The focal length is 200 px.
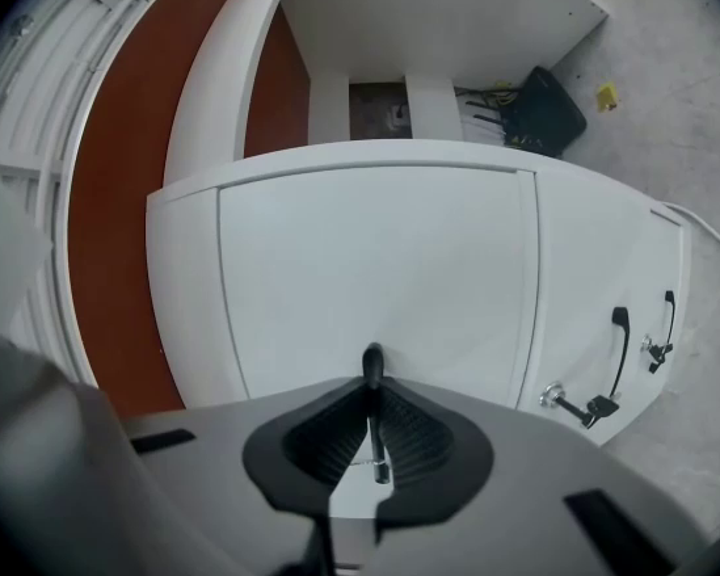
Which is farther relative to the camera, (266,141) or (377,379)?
(266,141)

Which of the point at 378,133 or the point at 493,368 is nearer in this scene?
the point at 493,368

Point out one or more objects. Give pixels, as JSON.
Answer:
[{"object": "black box", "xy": [546, 106]}, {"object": "key", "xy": [571, 406]}]

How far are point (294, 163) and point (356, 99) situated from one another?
705 millimetres

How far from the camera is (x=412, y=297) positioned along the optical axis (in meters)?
0.09

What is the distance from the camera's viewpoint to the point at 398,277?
0.306ft

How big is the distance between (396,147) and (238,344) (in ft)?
0.46

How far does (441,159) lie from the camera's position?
84 millimetres

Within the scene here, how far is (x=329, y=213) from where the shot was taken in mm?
92

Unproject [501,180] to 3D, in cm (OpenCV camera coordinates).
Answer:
(7.4, -5.7, 8.2)

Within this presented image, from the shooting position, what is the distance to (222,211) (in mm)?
97

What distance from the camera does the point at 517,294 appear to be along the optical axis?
0.09 meters

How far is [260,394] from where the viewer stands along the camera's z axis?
0.11 metres

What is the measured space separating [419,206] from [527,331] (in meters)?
0.10

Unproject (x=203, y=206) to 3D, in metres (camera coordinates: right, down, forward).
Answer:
(-0.094, -0.047, 0.098)

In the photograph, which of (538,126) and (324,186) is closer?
(324,186)

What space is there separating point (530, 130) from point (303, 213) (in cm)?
75.3

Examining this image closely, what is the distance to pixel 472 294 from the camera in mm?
91
